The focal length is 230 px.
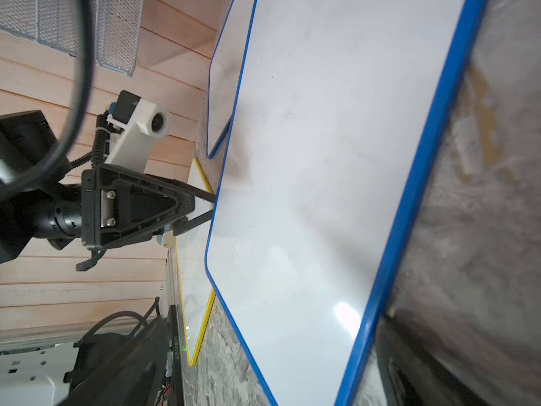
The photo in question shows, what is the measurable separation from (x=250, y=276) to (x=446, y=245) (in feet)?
0.504

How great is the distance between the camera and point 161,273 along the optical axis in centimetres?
72.4

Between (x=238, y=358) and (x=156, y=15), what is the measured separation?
554 millimetres

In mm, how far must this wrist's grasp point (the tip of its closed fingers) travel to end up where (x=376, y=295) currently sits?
46

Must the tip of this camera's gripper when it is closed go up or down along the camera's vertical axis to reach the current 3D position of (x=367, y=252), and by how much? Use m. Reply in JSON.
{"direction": "up", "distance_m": 0.028}

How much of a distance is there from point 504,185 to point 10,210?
0.340 meters

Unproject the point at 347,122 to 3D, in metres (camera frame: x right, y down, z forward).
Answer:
(0.042, -0.041, 0.122)

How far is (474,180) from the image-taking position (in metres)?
0.074

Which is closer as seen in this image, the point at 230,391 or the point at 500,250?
the point at 500,250

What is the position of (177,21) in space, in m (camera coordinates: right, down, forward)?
(-0.185, -0.338, 0.452)

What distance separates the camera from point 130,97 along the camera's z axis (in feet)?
0.697

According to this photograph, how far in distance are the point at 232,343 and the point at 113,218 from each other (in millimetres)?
152

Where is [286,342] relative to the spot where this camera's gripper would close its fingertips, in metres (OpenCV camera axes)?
(0.009, 0.035, 0.053)

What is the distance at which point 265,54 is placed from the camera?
22.0 cm

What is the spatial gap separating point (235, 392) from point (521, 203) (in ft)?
0.781

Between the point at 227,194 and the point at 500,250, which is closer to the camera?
the point at 500,250

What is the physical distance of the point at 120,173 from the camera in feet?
0.623

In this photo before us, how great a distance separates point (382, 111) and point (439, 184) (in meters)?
0.041

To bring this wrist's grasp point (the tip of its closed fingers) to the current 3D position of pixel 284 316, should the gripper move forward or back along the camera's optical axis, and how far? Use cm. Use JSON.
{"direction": "forward", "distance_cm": 5.8}

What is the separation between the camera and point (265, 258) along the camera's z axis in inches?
7.18

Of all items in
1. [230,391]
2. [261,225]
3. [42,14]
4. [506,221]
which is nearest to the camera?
[506,221]

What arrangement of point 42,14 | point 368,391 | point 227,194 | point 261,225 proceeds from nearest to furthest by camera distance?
point 368,391 → point 261,225 → point 227,194 → point 42,14

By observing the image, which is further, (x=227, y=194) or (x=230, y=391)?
(x=227, y=194)

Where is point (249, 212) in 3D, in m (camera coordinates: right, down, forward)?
(-0.020, 0.008, 0.217)

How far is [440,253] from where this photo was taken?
0.081 metres

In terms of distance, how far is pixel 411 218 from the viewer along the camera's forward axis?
0.090 meters

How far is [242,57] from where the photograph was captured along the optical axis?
0.282 m
